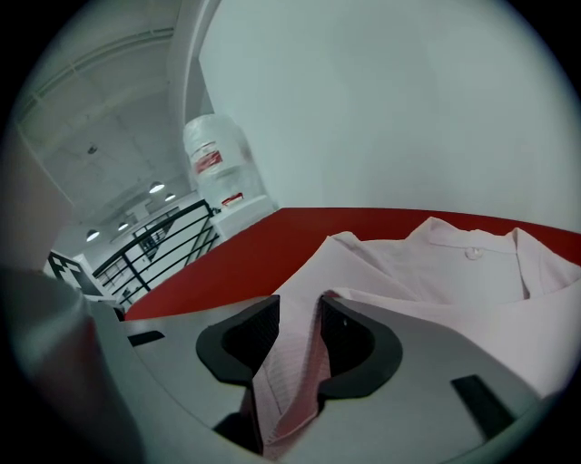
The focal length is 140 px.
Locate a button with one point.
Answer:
(471, 254)

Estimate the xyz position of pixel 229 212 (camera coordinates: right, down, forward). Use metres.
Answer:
(-0.294, -0.077, 0.565)

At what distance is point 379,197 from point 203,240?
329.9cm

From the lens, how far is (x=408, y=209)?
10.65 inches

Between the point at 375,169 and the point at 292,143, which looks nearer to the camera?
the point at 375,169

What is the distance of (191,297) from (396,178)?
53.9cm

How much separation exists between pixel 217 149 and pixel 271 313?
64.8 centimetres

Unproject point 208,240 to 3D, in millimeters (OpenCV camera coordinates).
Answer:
(-1927, 231, 2708)

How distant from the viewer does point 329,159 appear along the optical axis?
0.366 meters

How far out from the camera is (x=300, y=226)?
1.280 feet

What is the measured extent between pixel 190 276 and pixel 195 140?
0.559 meters

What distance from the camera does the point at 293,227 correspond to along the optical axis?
1.302ft

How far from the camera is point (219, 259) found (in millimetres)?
374

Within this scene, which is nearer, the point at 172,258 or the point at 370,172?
the point at 370,172

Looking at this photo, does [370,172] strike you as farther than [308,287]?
Yes

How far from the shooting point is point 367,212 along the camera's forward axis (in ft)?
1.091

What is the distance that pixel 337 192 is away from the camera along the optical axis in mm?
407

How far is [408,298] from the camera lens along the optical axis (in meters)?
0.109
